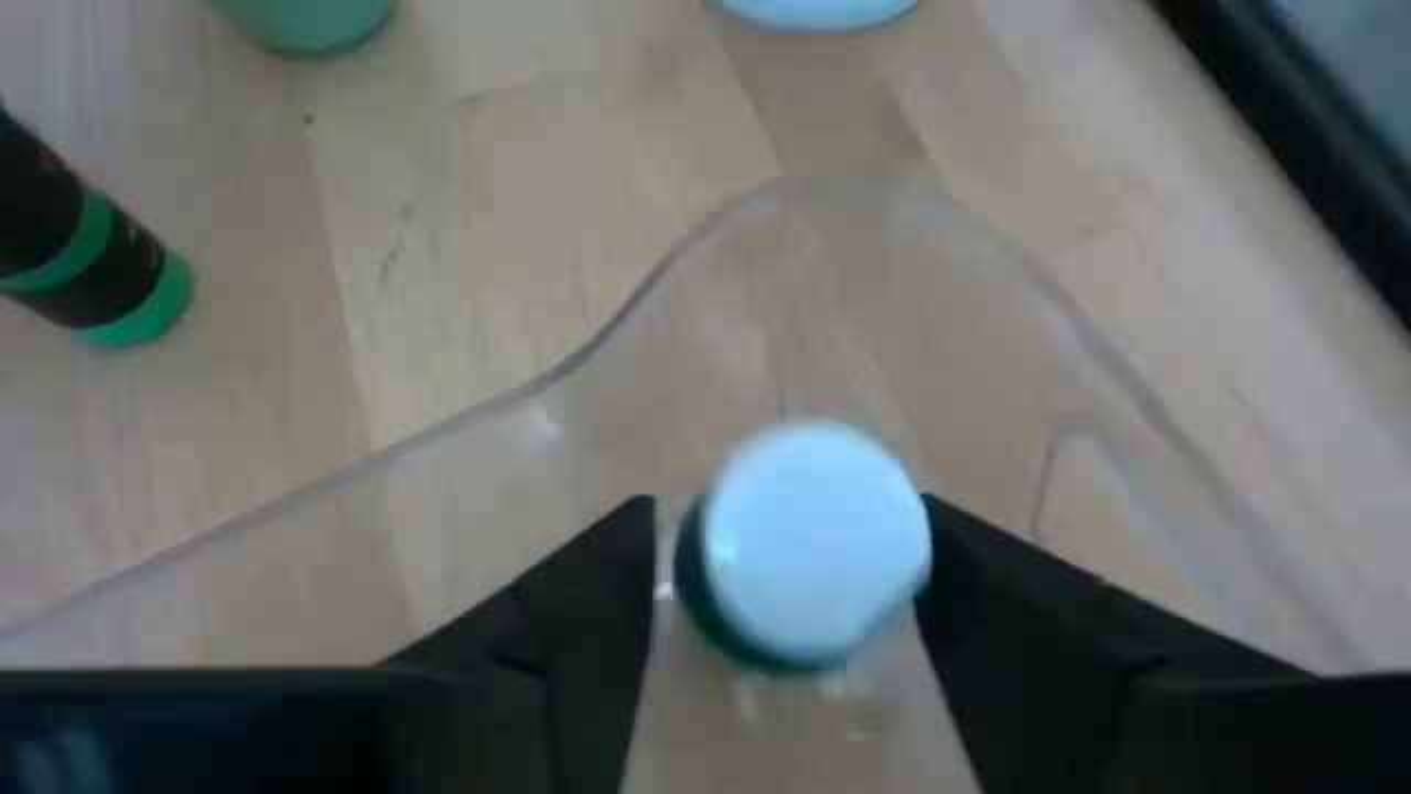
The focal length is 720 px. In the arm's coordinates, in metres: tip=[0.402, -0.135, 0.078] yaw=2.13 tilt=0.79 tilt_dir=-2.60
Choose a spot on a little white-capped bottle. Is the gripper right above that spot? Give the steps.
Little white-capped bottle: at (805, 548)
Spot straight below the gripper: (777, 526)
Gap right in the picture ≈ 0.000 m
Gap up in the picture ≈ -0.009 m
Picture right, in the arm's axes = (cos(yaw), sin(yaw)) = (cos(2.13), sin(2.13)) = (-0.531, 0.848)
Picture up, in the arm's axes = (-sin(yaw), cos(yaw)) = (-0.848, -0.531)
Move = gap right × picture right + gap up × picture up = 0.000 × (-0.531, 0.848) + (-0.009) × (-0.848, -0.531) = (0.008, 0.005) m
Goal = tip + move = (0.402, -0.135) + (0.008, 0.005) = (0.410, -0.130) m
Distance to move = √(0.008² + 0.005²) = 0.009 m
Lined up (within 0.02 m)? 0.009 < 0.02, so yes
